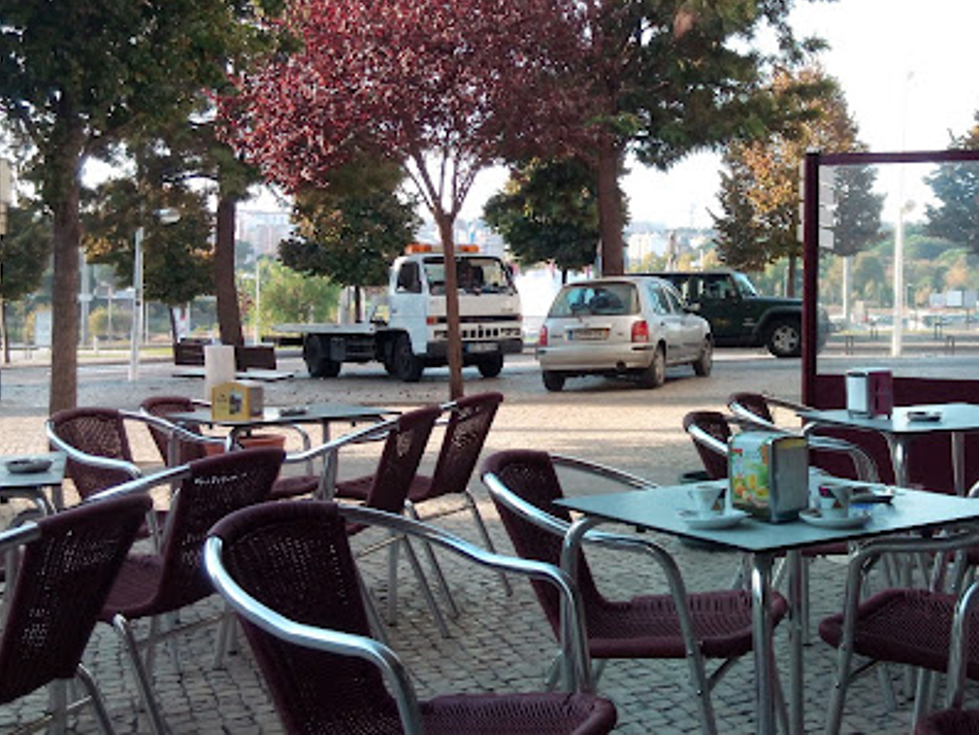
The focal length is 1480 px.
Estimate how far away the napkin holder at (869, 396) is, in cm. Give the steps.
Endpoints: (869, 368), (869, 418)
Real size: about 22.4 cm
Size in the image = 418 - 368 = 50 px
Depth = focal length * real size / size in the image = 1480 * 22.4 / 50 = 663.0 cm
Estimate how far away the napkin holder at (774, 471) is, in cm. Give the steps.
Endpoints: (769, 430), (769, 522)
Real size: about 22.9 cm
Size in the image = 522 - 430 = 92 px
Depth = focal length * real size / size in the image = 1480 * 22.9 / 92 = 368.4 cm
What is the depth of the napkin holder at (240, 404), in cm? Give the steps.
Endpoints: (210, 403), (264, 403)
Real size: about 25.5 cm
Size in the image = 264 - 210 = 54 px
Depth = focal length * real size / size in the image = 1480 * 25.5 / 54 = 698.9 cm
